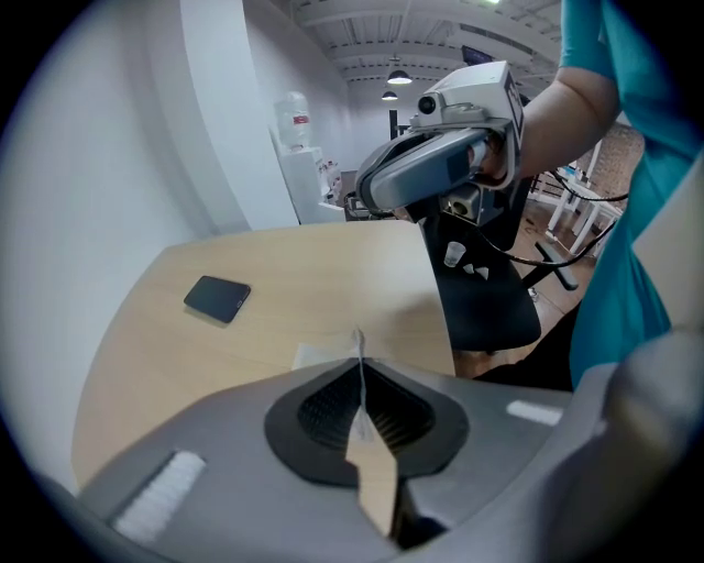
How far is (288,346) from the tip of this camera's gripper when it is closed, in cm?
12.2

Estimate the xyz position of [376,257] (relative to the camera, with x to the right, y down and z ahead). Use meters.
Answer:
(0.040, -0.034, 0.276)

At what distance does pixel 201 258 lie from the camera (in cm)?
35.1

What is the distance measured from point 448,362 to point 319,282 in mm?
204

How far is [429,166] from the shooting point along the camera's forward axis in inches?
3.32

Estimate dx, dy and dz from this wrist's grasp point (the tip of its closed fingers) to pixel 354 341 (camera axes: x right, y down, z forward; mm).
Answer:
(-6, 21, 77)

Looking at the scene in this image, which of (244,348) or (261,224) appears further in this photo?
(261,224)

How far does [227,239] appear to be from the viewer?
1.303ft

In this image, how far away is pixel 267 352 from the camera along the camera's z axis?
0.607 ft

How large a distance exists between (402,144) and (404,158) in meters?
0.052

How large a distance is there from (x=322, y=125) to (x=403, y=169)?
3392mm

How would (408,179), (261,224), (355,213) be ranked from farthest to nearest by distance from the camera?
(355,213)
(261,224)
(408,179)

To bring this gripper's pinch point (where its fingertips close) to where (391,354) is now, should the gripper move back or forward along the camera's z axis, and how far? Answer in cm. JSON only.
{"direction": "forward", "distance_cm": 6.3}

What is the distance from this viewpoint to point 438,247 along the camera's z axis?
63.0 centimetres

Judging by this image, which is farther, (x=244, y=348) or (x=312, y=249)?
(x=312, y=249)

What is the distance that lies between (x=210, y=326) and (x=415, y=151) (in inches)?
13.32

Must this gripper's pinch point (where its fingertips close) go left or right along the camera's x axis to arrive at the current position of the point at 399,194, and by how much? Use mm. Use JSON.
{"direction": "right", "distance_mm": 21}

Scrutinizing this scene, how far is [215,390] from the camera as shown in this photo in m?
0.150

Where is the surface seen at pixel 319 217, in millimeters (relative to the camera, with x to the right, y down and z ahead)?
(-296, -544, 1408)

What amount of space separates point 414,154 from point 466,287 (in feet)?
1.990

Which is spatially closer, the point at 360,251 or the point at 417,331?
the point at 417,331

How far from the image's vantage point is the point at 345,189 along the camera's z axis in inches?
101.77

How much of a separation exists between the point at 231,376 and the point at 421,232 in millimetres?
391

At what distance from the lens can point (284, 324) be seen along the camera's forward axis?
0.688 feet

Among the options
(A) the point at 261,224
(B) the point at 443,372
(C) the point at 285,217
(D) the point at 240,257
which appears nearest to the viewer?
(B) the point at 443,372

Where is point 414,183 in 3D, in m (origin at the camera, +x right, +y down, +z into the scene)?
(0.037, -0.058, 0.090)

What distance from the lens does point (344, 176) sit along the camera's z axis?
311.8 centimetres
